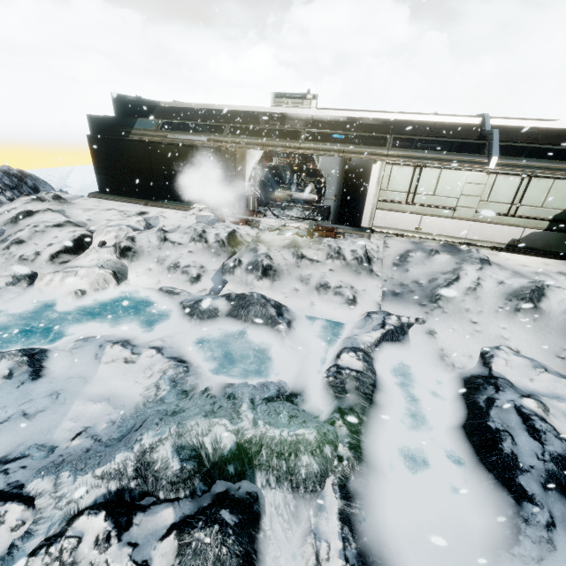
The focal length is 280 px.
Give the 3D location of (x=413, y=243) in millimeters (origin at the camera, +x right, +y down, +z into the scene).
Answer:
(5308, -1601, 11516)

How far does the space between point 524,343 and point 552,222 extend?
6160 mm

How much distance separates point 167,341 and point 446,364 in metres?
6.54

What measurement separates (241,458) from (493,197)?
12.0 meters

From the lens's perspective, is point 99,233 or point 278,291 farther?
point 99,233

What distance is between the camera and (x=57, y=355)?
20.0 feet

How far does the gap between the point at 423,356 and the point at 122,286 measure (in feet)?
29.0

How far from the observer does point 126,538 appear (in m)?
3.21

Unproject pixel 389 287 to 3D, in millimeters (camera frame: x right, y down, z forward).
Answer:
(3463, 158, 9195)

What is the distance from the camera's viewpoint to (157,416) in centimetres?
465

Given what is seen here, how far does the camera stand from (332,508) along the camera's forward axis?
3.79 meters

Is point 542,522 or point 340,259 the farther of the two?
point 340,259

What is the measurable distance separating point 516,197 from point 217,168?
39.2ft

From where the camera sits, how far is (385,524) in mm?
3908

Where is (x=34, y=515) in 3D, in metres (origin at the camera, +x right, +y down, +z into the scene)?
(-3.00, 2.80, 3.41)

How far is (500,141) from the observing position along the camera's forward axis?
11352mm

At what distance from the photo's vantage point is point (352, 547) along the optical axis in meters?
3.48

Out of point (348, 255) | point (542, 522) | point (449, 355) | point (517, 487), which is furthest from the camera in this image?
point (348, 255)

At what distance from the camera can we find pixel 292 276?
916cm

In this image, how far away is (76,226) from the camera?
1073 cm

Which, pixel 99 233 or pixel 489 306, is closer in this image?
pixel 489 306

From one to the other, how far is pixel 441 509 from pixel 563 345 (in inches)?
224

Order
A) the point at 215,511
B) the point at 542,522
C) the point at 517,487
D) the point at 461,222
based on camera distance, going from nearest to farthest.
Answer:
the point at 215,511 → the point at 542,522 → the point at 517,487 → the point at 461,222
